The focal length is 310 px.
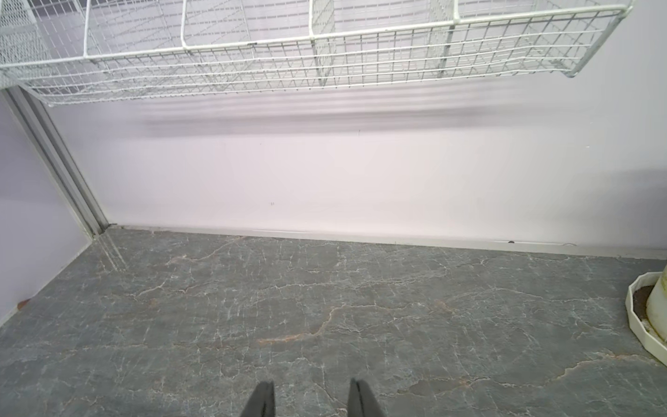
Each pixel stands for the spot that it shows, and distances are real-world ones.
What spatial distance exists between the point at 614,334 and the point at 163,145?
682 millimetres

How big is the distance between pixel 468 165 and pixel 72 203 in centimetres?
72.8

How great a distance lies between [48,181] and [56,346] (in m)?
0.31

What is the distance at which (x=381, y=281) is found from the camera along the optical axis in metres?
0.46

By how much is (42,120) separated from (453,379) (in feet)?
2.46

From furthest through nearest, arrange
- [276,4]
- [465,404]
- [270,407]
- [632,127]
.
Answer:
[632,127] > [276,4] > [465,404] > [270,407]

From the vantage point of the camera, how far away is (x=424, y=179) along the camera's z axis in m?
0.51

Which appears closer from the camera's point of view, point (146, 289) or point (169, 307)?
point (169, 307)

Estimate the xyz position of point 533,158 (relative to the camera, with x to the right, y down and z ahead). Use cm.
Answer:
(27.6, -6.3, 46.8)

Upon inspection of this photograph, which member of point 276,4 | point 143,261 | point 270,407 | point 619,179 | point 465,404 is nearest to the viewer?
point 270,407

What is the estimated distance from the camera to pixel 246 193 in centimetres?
56.5

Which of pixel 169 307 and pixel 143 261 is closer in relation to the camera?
pixel 169 307

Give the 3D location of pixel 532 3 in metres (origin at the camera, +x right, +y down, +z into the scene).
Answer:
(0.210, -0.202, 0.364)

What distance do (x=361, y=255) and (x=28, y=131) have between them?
615 mm

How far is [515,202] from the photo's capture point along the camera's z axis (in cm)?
50.4

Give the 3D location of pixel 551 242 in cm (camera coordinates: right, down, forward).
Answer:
(34.3, 5.2, 52.8)

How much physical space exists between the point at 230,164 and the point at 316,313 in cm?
28.4

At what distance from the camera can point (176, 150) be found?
54.1 cm

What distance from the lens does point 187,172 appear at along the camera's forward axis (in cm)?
56.0

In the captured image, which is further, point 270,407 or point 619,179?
point 619,179

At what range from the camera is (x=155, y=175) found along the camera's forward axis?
0.57 meters

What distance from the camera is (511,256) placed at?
1.590 ft

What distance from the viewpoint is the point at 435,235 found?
551mm
